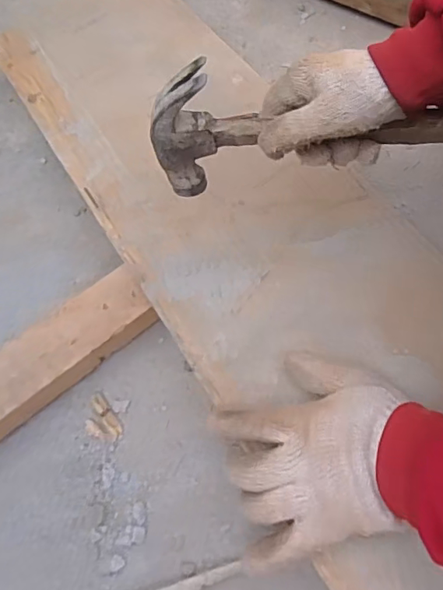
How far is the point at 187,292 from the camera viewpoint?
19.02 inches

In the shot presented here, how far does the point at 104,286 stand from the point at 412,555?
0.33 metres

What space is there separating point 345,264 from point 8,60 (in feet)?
1.61

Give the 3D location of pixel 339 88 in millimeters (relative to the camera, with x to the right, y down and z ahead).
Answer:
(79, -139, 303)

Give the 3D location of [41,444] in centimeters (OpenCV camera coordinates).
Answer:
(-15.0, 11.7, 53.7)

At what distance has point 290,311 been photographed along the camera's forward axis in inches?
18.07

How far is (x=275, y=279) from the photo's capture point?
0.47m

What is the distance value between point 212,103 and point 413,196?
25.2cm

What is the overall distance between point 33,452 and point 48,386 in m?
0.07

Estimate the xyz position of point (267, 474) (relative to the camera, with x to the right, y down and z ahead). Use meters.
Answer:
(0.040, 0.119, 0.406)

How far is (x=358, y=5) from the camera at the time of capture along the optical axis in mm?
566

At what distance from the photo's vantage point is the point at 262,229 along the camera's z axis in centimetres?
48.5

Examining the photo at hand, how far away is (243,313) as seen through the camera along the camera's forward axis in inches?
18.36

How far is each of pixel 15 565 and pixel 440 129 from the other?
1.589 ft

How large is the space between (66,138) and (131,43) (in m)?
0.15

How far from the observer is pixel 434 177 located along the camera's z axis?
505 mm

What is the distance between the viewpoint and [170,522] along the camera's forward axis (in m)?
0.49

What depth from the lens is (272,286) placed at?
469 mm
